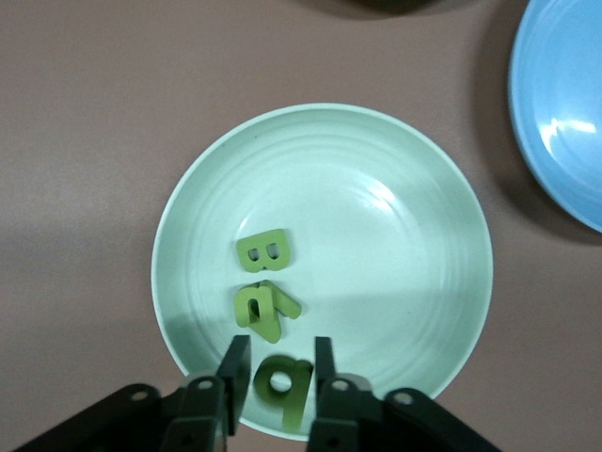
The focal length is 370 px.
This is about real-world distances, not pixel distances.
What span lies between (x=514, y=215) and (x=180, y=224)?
0.701ft

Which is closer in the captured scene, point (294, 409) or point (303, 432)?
point (294, 409)

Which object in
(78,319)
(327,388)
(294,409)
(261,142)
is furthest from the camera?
(78,319)

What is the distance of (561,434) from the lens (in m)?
0.253

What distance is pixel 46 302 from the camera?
232mm

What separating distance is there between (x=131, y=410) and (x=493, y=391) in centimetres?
23.8

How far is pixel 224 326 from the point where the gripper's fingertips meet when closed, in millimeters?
77

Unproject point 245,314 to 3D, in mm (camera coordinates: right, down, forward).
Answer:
(-35, 52, 223)

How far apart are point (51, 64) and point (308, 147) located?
166mm

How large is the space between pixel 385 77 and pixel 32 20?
0.218 meters

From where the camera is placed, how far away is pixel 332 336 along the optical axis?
0.771 ft

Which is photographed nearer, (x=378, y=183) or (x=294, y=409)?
(x=294, y=409)

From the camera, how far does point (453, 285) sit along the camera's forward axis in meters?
0.226

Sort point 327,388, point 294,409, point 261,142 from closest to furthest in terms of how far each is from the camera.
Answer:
point 327,388, point 294,409, point 261,142

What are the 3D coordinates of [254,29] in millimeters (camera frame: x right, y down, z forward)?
(-31, -124, 225)

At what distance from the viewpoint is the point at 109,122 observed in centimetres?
22.5

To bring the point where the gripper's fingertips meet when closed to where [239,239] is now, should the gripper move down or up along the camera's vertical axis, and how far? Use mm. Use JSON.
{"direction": "up", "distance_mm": 56}

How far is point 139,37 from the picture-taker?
0.222m

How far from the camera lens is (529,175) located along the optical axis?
0.239 metres

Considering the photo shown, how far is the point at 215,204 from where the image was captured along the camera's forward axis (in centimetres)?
22.0

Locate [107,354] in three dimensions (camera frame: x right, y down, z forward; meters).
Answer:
(-0.128, 0.081, 0.236)

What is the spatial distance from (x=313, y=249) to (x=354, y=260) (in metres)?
0.027

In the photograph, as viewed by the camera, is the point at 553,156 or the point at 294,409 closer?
the point at 294,409

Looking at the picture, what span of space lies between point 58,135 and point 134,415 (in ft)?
0.638

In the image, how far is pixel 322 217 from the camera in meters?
0.230

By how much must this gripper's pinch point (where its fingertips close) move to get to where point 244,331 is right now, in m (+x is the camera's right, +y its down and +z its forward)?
(-0.028, 0.002, 0.067)

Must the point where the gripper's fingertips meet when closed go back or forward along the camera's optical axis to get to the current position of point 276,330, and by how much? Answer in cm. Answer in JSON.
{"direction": "forward", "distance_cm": 6.3}
